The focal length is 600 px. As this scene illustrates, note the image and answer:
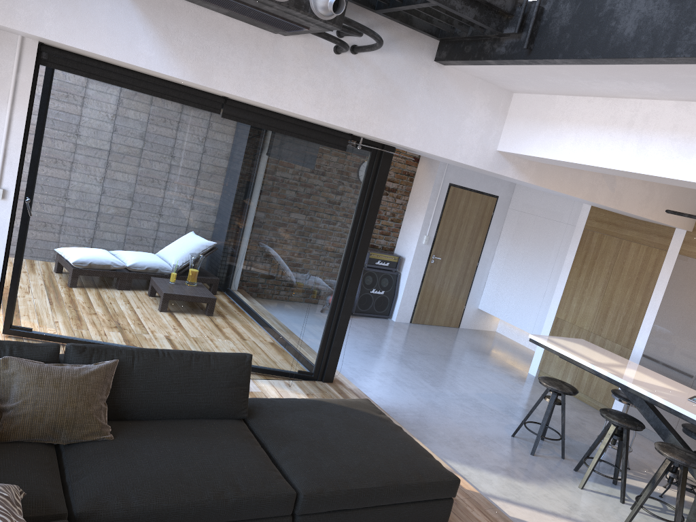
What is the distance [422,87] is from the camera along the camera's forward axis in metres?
4.21

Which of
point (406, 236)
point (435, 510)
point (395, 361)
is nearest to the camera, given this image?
point (435, 510)

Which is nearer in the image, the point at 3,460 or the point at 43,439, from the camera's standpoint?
the point at 3,460

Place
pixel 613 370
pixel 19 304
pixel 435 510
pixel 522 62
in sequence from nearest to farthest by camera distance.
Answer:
pixel 435 510 < pixel 522 62 < pixel 19 304 < pixel 613 370

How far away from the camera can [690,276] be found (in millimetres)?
6325

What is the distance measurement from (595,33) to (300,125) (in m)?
2.02

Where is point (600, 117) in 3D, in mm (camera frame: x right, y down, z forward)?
(1659, -1006, 3960)

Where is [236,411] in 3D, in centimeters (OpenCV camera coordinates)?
(-60, 76, 325)

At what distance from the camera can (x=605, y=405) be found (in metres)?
6.95

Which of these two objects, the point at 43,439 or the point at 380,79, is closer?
the point at 43,439

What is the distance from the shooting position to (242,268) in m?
4.79

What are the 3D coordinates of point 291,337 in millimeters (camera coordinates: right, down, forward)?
(-467, 560, 5021)

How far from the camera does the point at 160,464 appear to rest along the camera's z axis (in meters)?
2.62

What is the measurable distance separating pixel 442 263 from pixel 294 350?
14.2ft

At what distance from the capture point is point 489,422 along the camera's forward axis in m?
5.79

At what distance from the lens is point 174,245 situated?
463cm

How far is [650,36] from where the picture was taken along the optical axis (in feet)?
9.33

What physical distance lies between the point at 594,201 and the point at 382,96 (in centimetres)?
249

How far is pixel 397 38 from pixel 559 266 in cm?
530

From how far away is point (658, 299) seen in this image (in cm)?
658

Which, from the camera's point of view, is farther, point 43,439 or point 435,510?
point 435,510

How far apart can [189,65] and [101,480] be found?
7.32 feet

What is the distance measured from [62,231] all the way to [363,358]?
11.4 ft
